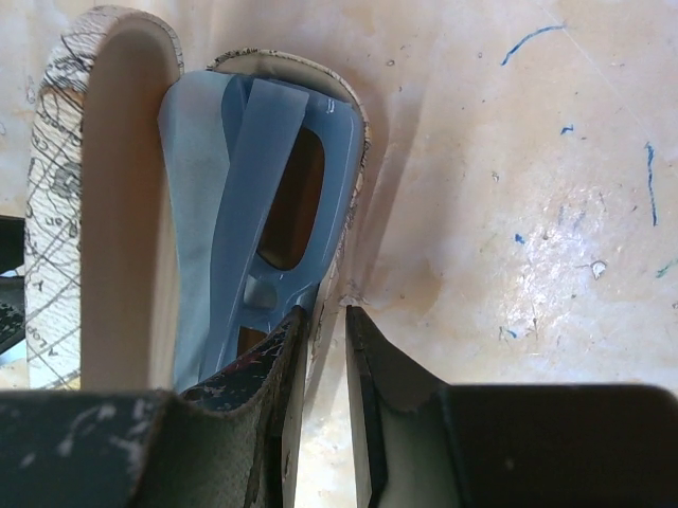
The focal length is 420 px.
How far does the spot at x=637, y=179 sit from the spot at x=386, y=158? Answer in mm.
75
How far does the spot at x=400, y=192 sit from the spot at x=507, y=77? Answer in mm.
46
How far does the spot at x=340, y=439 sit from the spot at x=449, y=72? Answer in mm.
150
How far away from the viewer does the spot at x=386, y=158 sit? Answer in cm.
13.8
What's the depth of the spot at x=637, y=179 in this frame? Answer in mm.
121
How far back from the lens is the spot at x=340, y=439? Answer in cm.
18.0
